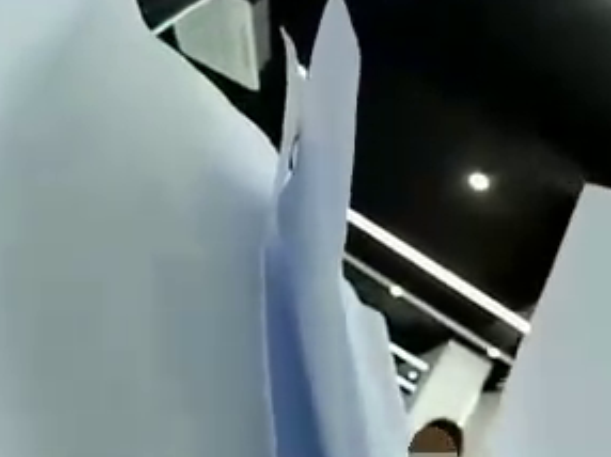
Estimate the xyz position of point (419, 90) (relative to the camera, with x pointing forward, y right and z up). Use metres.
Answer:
(2.882, 0.728, 0.940)

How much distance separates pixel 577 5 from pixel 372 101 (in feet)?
5.737

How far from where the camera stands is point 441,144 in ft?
10.353

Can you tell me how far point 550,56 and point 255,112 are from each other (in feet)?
9.321

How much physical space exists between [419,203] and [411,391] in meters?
3.055

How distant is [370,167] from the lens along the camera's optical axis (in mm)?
3948

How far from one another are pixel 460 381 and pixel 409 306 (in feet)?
4.028

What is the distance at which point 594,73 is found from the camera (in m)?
1.918

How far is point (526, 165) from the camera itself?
2751 millimetres

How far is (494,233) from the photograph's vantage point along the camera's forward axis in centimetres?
356.0

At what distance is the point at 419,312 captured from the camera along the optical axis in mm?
5703

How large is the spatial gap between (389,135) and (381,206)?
1031 mm

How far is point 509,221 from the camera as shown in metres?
3.305

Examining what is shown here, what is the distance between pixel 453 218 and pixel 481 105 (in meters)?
1.349

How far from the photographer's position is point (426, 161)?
341.8cm

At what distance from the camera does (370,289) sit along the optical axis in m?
6.008

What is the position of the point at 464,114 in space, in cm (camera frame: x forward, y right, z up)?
(279.5, 101.6, 77.7)

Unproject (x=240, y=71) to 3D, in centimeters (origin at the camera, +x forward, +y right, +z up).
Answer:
(340.1, -55.9, 122.4)
